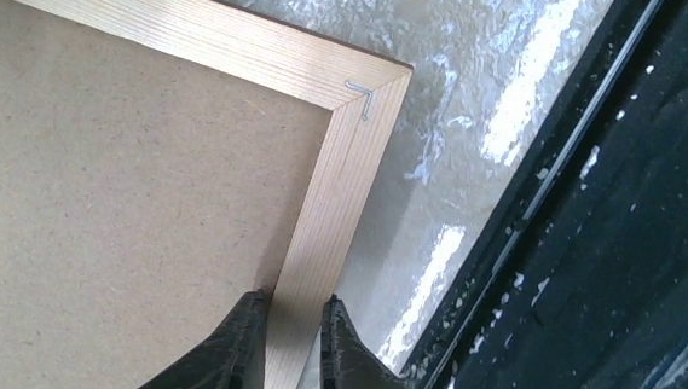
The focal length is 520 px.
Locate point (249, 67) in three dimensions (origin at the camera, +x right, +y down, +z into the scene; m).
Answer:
(-0.025, -0.034, 0.138)

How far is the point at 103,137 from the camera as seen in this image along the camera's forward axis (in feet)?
0.500

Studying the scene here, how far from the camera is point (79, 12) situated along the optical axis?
13.8 centimetres

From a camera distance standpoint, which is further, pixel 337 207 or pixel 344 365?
pixel 337 207

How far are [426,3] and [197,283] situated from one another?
0.356 ft

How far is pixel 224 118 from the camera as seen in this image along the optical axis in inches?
5.86

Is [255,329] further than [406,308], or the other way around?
[406,308]

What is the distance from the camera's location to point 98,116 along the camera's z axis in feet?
0.494

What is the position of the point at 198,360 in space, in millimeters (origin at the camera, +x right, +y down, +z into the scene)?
(-27, 31, 93)

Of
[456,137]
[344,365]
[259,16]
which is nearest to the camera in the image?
[344,365]

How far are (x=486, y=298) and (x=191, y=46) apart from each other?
12.1 centimetres

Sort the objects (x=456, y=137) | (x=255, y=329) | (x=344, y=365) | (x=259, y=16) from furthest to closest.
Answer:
1. (x=456, y=137)
2. (x=259, y=16)
3. (x=255, y=329)
4. (x=344, y=365)

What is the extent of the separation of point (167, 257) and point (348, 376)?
9.6 centimetres

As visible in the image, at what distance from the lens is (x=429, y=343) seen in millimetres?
178

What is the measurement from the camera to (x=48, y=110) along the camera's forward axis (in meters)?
0.151

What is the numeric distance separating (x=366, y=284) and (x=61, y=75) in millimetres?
112

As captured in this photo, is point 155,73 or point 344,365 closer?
point 344,365

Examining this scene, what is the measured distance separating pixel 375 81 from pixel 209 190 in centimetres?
5.9

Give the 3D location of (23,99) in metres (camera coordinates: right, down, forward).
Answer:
(-0.095, -0.028, 0.150)

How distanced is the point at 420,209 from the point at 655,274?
0.079m

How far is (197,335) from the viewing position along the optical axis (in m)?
0.171

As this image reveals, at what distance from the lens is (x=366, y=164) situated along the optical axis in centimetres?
14.2

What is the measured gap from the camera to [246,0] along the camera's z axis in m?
0.147
